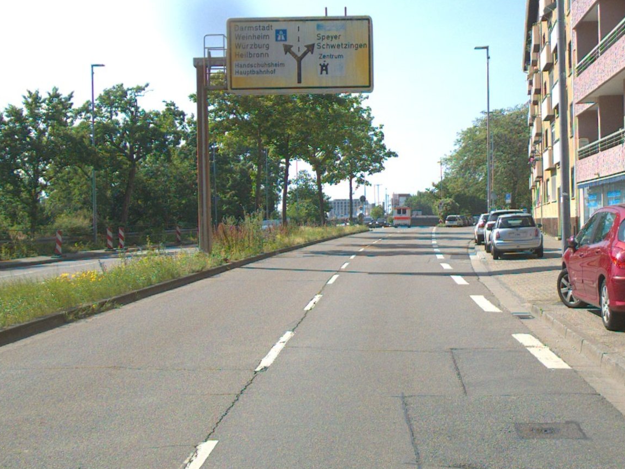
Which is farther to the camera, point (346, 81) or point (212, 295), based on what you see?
point (346, 81)

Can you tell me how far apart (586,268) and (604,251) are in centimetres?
109

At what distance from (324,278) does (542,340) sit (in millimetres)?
11898

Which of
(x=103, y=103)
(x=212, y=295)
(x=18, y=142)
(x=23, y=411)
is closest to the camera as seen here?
(x=23, y=411)

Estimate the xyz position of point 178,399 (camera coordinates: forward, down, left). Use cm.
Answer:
(769, 135, 114)

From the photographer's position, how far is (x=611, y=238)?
10.9m

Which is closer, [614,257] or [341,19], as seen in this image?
[614,257]

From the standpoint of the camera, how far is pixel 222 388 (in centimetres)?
816

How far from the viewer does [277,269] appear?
26.3 m

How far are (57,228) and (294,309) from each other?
38.9 metres

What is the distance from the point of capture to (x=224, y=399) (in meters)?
7.66

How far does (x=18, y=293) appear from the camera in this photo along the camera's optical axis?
13219 millimetres

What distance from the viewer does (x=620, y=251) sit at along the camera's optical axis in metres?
10.3

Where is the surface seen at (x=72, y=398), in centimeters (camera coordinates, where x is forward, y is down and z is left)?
(774, 133, 204)

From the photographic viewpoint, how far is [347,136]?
63.4 m

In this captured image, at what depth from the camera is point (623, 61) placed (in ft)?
84.3

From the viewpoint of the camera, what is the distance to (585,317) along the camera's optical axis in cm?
1212

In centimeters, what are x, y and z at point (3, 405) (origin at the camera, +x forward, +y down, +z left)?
(756, 135, 256)

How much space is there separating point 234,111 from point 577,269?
29.4 metres

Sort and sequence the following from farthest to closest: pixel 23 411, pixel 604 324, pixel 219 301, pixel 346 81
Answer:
pixel 346 81
pixel 219 301
pixel 604 324
pixel 23 411

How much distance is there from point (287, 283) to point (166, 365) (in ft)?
37.9

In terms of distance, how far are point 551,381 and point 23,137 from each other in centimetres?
4302

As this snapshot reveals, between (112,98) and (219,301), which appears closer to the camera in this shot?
(219,301)
